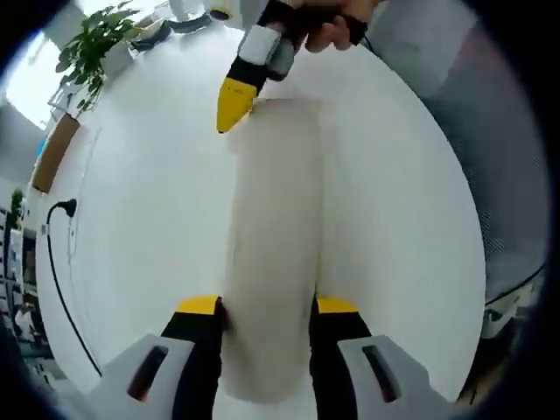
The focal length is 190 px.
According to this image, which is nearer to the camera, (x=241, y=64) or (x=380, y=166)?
(x=241, y=64)

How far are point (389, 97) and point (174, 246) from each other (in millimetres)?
289

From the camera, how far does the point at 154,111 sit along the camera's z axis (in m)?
0.204

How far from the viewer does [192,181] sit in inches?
6.27

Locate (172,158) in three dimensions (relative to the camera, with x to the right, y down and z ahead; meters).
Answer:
(-0.107, -0.057, 0.170)

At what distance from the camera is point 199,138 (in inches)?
6.79

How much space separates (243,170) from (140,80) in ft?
1.356

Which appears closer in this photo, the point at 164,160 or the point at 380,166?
the point at 380,166

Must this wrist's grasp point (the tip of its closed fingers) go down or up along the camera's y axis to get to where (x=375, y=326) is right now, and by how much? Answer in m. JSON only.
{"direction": "down", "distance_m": 0.040}

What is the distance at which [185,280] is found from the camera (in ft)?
0.446

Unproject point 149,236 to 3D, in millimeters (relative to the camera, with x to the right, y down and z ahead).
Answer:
(-122, 24, 150)

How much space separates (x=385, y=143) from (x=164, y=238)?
0.750 feet

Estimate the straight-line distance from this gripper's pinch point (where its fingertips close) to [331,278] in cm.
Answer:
4.4

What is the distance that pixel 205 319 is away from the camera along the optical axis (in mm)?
77

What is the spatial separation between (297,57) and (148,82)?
0.304 meters

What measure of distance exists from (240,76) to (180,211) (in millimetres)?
123

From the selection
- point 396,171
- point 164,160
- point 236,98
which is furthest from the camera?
point 164,160

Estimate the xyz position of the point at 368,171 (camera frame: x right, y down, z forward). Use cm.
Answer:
(8.2, -3.5, 14.3)

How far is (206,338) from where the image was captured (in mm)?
63

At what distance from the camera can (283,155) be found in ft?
0.455

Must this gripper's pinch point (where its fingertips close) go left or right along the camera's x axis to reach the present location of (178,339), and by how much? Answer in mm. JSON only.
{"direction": "left", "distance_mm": 37}

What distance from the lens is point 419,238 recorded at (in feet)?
0.401

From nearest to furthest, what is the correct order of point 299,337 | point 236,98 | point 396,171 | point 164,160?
point 299,337, point 236,98, point 396,171, point 164,160

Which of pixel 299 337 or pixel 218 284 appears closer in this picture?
pixel 299 337

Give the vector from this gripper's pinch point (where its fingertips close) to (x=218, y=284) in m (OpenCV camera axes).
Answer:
(-0.041, 0.006, 0.008)

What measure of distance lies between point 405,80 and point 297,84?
178mm

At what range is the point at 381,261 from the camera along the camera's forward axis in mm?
123
